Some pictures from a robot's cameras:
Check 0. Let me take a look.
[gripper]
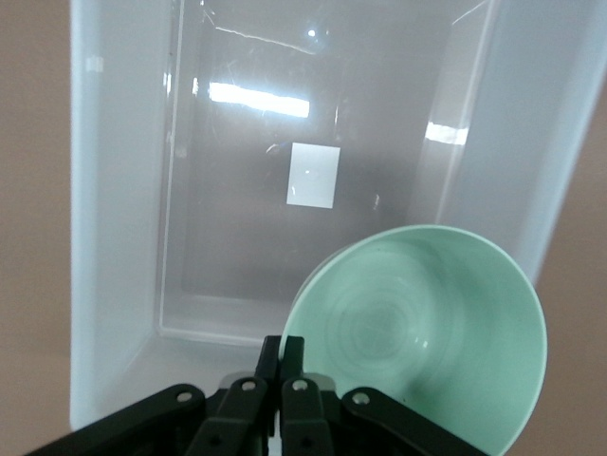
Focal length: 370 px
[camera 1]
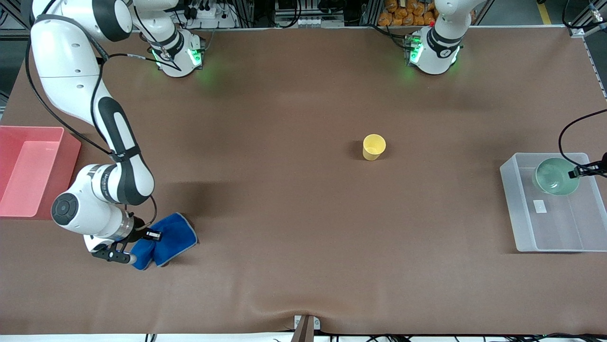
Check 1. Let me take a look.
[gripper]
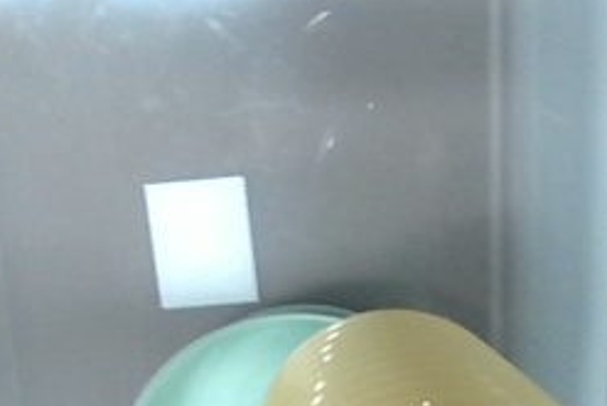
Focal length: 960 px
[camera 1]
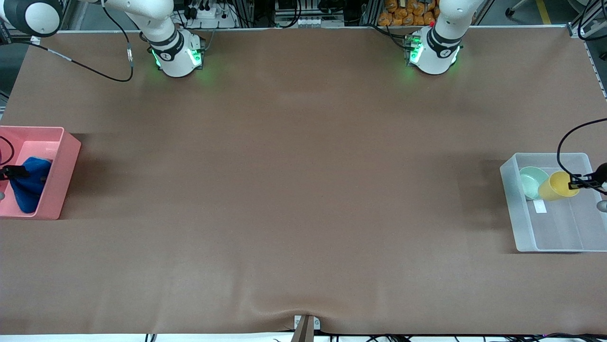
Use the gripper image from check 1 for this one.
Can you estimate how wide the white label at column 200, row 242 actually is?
It's about 0.036 m across.
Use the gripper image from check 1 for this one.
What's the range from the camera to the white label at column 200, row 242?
The camera is 0.342 m from the white label at column 200, row 242.
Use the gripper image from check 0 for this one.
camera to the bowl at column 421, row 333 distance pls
The camera is 0.206 m from the bowl at column 421, row 333.
